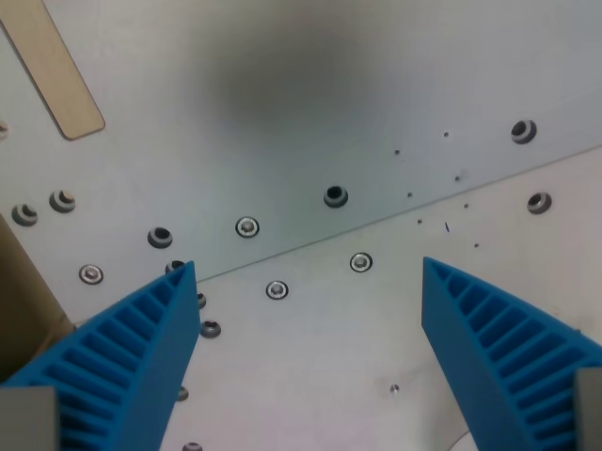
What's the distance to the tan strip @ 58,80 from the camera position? Approximately 37.8 centimeters.
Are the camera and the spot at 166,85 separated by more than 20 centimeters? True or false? True.
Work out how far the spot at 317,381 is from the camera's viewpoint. Approximately 50.3 centimeters.
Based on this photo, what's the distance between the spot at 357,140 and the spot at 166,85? Approximately 13.7 centimeters.
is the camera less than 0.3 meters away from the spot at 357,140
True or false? False.
